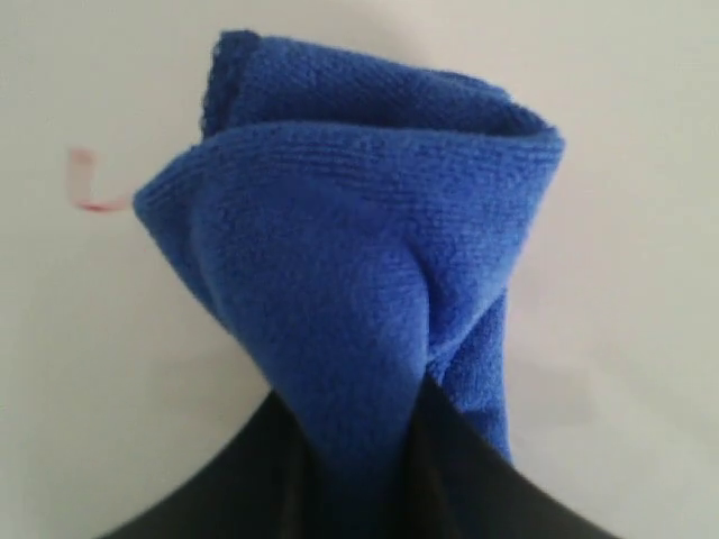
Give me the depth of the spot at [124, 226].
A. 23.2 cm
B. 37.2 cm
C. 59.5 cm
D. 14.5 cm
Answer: D.
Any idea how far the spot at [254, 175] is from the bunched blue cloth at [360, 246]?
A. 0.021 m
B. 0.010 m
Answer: A.
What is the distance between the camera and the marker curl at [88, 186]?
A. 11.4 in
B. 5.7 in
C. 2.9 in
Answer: B.
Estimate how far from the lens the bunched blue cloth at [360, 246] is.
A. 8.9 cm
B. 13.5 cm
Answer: A.
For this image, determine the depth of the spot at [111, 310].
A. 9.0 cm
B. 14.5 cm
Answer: B.
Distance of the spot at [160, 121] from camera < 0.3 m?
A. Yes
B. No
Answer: A.
